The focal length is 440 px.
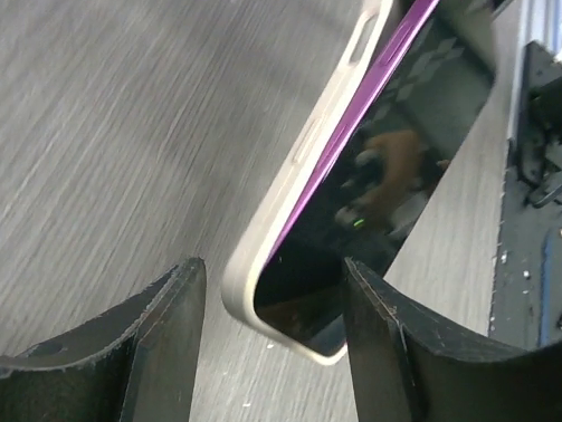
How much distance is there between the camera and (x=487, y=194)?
39.2 cm

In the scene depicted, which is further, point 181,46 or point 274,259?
point 181,46

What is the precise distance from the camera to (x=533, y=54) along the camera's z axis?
49.1 centimetres

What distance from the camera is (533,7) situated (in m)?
0.549

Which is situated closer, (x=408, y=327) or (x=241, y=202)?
(x=408, y=327)

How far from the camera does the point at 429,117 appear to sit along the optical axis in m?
0.149

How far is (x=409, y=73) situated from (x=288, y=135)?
17.6 cm

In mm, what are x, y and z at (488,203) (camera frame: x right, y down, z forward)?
(185, -6, 389)

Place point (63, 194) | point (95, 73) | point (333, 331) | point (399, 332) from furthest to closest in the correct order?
point (95, 73)
point (63, 194)
point (333, 331)
point (399, 332)

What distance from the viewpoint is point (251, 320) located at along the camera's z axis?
126 mm

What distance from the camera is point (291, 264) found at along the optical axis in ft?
0.422

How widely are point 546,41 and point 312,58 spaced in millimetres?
367

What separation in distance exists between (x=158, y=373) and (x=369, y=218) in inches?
3.28

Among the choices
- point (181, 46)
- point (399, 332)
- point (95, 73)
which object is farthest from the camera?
point (181, 46)

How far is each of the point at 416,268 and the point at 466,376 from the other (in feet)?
0.938

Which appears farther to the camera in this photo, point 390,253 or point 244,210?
point 244,210

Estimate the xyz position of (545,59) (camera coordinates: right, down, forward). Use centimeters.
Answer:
(30.4, -17.4, 49.9)

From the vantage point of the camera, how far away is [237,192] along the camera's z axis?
0.912ft

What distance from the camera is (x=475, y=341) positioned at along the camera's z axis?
7.9 centimetres

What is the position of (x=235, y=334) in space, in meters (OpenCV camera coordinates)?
(-0.026, 0.070, 0.249)

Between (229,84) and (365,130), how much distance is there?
192 mm

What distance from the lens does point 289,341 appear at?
13.6cm

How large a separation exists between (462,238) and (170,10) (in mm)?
281
